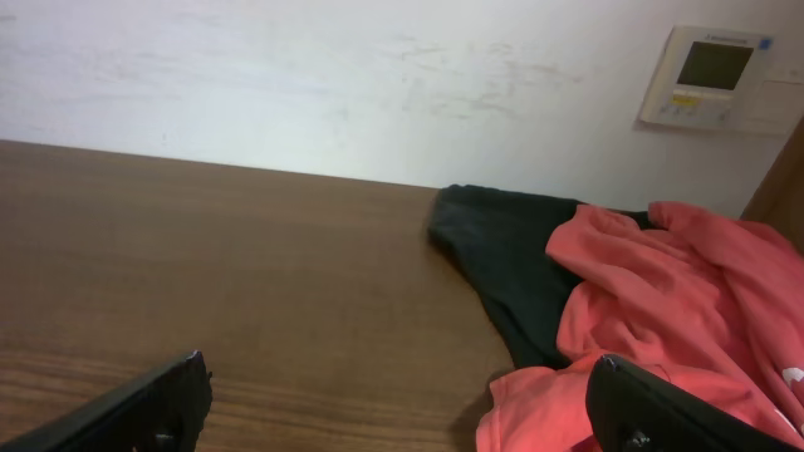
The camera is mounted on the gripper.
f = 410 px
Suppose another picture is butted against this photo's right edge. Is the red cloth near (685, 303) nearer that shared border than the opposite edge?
yes

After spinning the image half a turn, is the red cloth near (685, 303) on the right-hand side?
no

